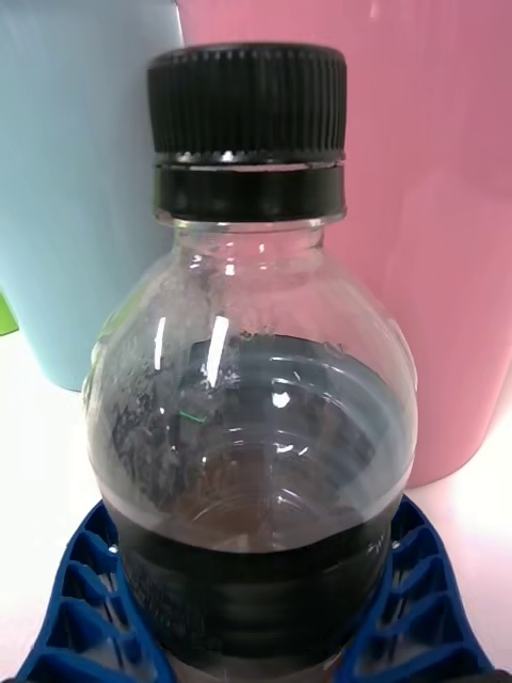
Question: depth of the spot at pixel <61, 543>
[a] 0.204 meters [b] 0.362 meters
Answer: [a]

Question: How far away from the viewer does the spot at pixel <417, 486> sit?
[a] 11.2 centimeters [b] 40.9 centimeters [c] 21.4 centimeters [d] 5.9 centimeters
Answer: [c]

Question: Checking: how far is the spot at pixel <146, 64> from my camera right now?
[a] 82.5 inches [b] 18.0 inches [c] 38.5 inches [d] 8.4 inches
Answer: [d]

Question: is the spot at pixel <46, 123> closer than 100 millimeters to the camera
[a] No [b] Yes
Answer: [a]

